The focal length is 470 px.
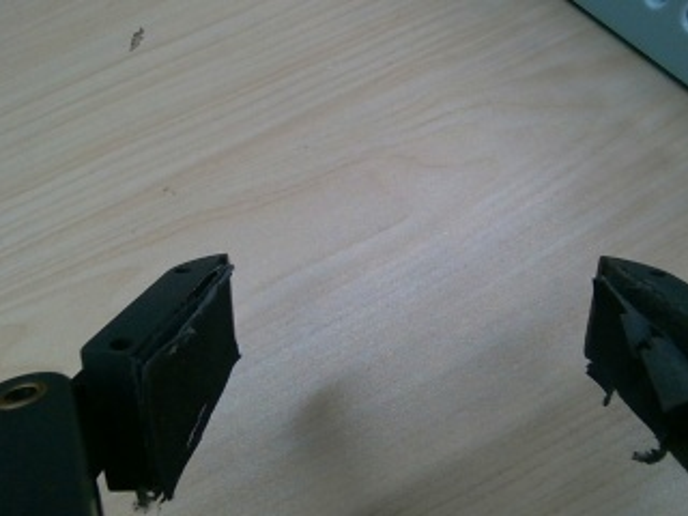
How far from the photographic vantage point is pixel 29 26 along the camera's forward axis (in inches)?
9.69

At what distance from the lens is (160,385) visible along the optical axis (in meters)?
0.068

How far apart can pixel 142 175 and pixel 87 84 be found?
0.070 meters

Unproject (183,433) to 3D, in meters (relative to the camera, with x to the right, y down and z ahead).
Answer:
(-0.025, 0.028, 0.075)

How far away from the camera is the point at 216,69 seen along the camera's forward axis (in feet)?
0.646

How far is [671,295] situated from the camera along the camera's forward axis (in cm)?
7.3

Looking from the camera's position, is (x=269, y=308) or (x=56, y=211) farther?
(x=56, y=211)

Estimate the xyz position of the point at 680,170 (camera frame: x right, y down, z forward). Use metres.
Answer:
(0.098, -0.025, 0.130)

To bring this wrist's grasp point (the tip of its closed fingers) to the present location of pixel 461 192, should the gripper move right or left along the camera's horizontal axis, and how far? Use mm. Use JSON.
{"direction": "right", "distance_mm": 20}

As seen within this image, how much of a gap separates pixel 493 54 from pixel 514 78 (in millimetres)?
15

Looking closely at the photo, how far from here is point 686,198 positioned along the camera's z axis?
0.412 ft

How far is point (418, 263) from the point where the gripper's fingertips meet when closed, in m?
0.024

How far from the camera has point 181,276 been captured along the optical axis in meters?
0.087

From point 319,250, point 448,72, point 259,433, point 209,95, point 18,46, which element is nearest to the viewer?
point 259,433

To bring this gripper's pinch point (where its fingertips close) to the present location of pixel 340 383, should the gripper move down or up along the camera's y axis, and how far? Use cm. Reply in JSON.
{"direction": "down", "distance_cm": 2.6}

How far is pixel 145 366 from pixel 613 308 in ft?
0.260

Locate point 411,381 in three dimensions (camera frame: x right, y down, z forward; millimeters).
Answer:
(18, 32, 120)

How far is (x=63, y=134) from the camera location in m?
0.198

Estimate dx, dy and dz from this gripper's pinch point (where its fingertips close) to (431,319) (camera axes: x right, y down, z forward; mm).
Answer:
(8, 9, 13)

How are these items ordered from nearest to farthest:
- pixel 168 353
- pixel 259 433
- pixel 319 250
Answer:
pixel 168 353
pixel 259 433
pixel 319 250

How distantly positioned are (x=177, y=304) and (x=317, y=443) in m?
0.060

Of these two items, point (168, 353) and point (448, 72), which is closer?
point (168, 353)

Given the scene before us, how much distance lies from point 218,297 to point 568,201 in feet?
0.339

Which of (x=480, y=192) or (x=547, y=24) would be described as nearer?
(x=480, y=192)

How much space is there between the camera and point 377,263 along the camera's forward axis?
0.453 ft

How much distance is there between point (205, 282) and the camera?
3.39 inches

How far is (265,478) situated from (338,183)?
0.295 ft
